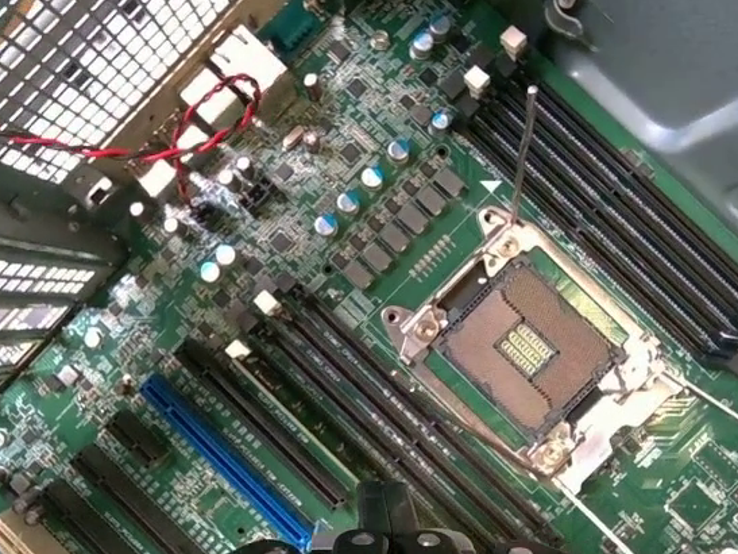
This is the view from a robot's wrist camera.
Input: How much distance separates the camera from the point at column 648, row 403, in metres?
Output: approx. 0.204 m
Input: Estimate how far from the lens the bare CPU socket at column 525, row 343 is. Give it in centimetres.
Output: approx. 21.6 cm
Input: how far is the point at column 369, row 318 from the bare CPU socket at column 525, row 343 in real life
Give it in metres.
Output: approx. 0.064 m
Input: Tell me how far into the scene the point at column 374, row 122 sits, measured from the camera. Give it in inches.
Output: approx. 8.7 in
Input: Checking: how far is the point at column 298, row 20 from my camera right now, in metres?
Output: approx. 0.214 m
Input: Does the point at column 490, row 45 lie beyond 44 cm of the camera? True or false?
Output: false
